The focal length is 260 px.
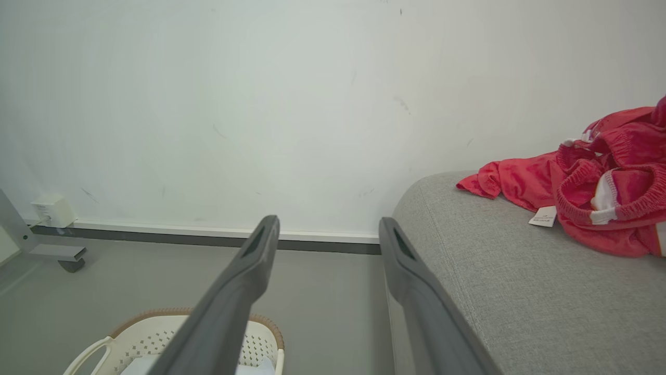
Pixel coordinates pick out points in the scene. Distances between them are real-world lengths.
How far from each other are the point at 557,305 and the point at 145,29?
2.614ft

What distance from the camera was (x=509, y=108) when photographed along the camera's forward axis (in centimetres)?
52.0

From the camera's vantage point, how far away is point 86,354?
35.5cm

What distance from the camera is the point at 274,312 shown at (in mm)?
612

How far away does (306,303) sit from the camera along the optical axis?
2.068 ft

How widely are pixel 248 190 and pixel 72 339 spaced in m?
0.535

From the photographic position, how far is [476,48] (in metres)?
0.469

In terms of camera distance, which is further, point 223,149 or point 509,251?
point 223,149

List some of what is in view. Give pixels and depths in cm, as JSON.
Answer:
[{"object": "clothing", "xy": [599, 198], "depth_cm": 24.4}, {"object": "small white label tag", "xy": [542, 215], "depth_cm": 29.5}]

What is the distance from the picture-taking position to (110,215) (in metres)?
0.786

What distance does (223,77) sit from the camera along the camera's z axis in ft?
1.773

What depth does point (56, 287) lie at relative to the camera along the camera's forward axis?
668 millimetres

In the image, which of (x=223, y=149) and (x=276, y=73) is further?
(x=223, y=149)

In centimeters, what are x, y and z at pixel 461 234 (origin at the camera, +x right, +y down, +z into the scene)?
(16.5, 3.4, 32.0)

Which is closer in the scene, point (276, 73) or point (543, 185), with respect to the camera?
point (543, 185)

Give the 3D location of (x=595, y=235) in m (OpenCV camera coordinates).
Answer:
(0.272, 0.029, 0.247)

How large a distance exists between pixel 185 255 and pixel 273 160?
17.14 inches

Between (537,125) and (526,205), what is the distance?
0.331 metres
